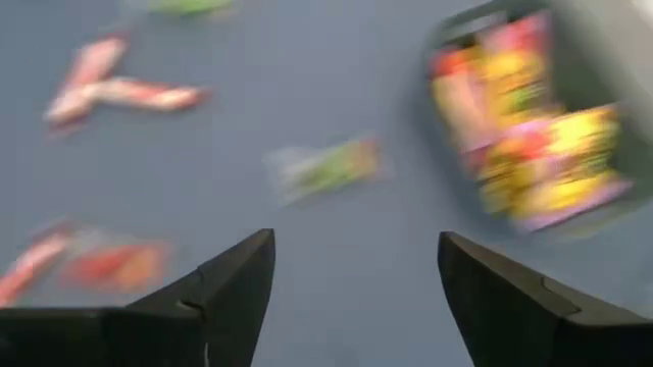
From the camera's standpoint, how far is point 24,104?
9.59 inches

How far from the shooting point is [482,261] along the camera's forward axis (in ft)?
0.268

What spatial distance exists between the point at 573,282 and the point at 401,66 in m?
0.203

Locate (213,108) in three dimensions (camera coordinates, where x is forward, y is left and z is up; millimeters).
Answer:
(249, 87, 58)

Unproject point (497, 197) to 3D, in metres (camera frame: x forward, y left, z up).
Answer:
(0.213, -0.108, -0.008)

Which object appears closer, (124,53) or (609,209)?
(609,209)

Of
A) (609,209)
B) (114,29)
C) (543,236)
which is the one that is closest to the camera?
(609,209)

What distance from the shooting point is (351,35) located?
0.268m

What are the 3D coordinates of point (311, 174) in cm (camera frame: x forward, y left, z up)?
(23.6, 1.3, 0.7)

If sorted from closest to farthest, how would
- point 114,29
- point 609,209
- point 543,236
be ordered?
point 609,209 < point 543,236 < point 114,29

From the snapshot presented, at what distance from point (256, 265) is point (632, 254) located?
285mm

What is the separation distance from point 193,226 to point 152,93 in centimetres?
10.4

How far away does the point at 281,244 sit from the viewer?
9.03 inches

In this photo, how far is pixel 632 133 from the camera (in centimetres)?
20.7

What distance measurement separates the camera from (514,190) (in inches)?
8.01

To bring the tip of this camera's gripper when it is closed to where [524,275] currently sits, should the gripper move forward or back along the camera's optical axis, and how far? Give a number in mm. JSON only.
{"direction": "back", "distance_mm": 35}

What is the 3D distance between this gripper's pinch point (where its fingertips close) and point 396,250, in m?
0.131

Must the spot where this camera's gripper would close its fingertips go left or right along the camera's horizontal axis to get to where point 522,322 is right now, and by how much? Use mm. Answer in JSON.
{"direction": "right", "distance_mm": 29}

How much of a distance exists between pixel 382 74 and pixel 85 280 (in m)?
0.256

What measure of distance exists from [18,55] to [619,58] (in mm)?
467

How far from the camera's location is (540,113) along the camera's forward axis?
0.712 ft

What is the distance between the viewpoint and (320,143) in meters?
0.247

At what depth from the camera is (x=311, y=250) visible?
0.229m

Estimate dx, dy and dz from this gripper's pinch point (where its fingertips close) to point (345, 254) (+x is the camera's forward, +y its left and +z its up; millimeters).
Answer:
(121, -1, -29)

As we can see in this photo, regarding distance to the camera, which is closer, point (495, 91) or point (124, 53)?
point (495, 91)

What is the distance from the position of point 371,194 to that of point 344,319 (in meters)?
0.088

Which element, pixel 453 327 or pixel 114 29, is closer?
pixel 453 327
